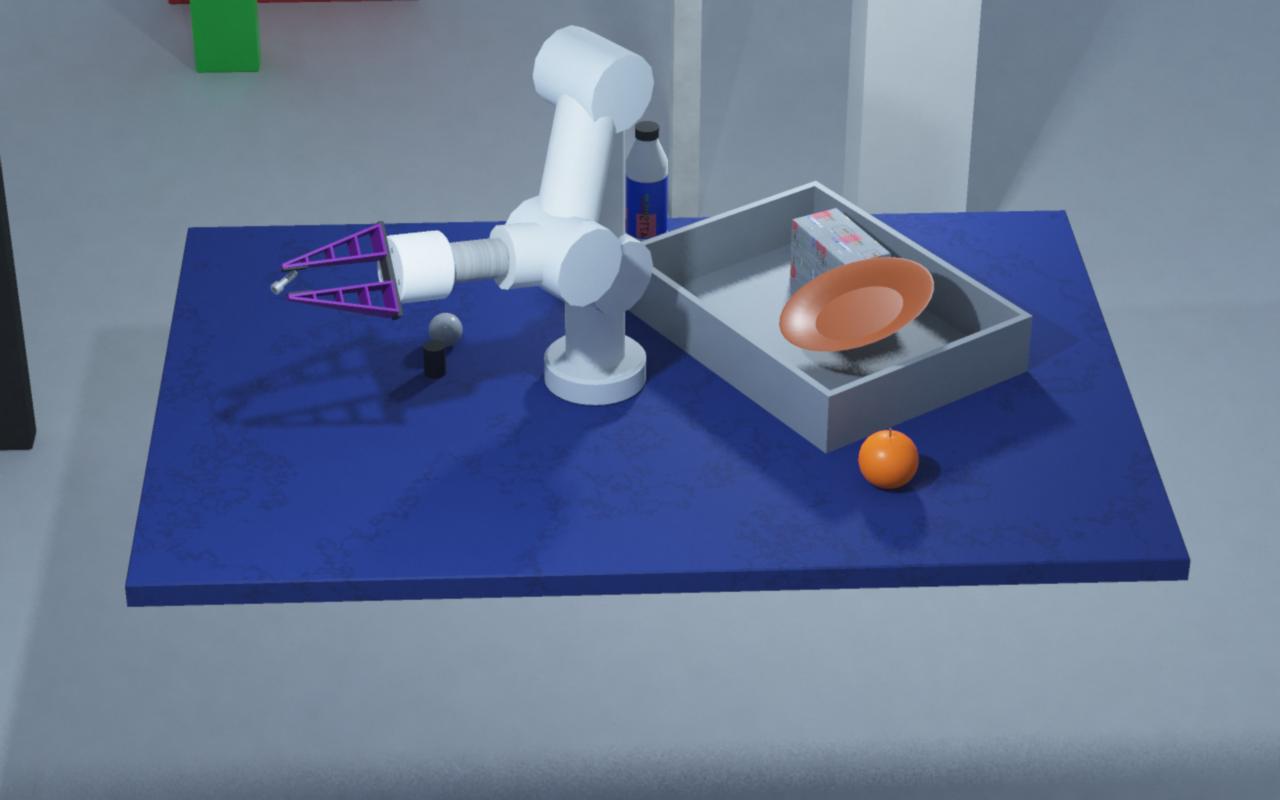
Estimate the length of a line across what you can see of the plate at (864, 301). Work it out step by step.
Real size ≈ 18.4 cm
Edges: (780, 329), (932, 279)
Size in pixels = √((932 - 780)² + (329 - 279)²) = 160 px
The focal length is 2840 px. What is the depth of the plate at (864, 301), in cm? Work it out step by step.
Depth = focal length · real size / size in pixels = 2840 · 18.4 / 160 = 326.6 cm
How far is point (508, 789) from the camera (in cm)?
370.8
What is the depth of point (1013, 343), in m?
3.274
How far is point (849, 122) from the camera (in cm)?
484.4
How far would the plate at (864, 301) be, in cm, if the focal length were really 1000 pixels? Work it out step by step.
Depth = focal length · real size / size in pixels = 1000 · 18.4 / 160 = 115.0 cm
